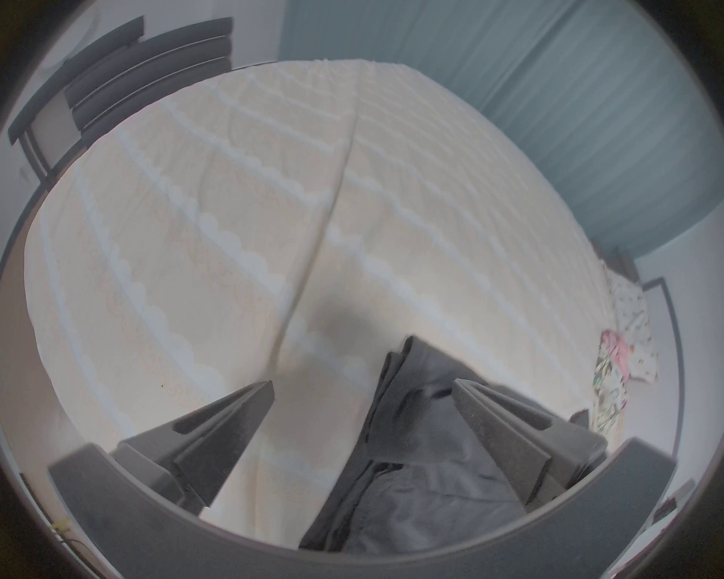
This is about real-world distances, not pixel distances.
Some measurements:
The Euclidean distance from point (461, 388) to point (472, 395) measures one centimetre.
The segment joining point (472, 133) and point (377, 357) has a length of sixty-four centimetres.
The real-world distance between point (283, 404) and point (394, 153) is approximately thirty centimetres.
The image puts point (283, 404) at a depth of eleven centimetres.
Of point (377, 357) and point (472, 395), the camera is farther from point (377, 357).
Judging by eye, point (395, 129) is twenty-six centimetres from the camera.
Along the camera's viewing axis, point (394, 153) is twenty-three centimetres out.
